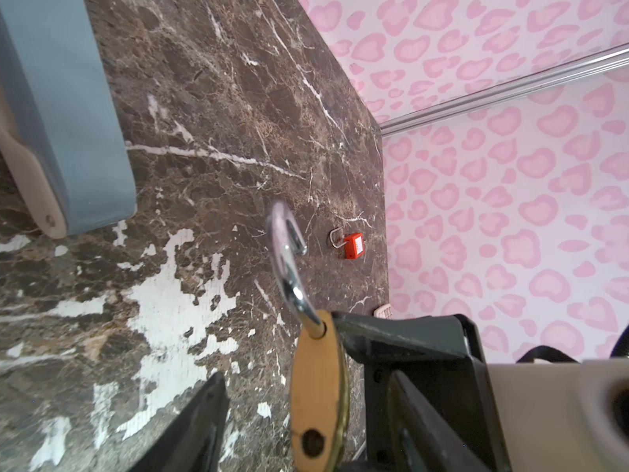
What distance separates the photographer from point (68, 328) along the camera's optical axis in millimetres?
150

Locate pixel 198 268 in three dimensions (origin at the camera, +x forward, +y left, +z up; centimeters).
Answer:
(22.9, 10.2, -2.7)

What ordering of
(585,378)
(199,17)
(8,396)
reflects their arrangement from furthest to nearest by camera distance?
(199,17) > (8,396) > (585,378)

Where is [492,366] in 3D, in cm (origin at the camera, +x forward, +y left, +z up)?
(12.7, -8.3, -5.7)

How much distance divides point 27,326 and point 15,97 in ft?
0.355

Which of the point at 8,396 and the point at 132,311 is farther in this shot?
the point at 132,311

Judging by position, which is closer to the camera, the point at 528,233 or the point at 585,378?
the point at 585,378

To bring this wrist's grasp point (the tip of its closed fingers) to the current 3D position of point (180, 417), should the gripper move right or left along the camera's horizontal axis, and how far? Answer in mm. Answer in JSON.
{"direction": "left", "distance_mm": 32}

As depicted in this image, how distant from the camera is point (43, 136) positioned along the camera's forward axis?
11.1 centimetres

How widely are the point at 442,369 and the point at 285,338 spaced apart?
0.218 metres

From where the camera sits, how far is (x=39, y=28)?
0.106m

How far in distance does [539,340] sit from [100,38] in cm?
88.9

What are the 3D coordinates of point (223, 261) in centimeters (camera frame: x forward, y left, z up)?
(25.1, 8.9, -2.3)

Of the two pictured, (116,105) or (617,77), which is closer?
(116,105)

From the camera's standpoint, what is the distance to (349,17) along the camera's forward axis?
499 millimetres

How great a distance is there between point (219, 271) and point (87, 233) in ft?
0.346

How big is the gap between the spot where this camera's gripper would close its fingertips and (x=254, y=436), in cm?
23.2

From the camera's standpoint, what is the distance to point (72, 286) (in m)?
0.154

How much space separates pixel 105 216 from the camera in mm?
139

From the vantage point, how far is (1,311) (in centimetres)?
12.8

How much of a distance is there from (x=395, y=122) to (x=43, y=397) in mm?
884

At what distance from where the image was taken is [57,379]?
145 mm

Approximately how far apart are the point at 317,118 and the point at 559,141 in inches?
24.14

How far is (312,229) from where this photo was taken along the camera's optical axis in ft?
1.317

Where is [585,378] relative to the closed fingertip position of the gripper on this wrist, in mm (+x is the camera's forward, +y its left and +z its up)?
(9, -106, 1)

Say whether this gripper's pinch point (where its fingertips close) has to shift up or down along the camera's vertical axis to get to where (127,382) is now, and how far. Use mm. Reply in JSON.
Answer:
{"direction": "down", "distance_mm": 42}

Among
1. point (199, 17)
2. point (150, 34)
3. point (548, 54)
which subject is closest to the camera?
point (150, 34)
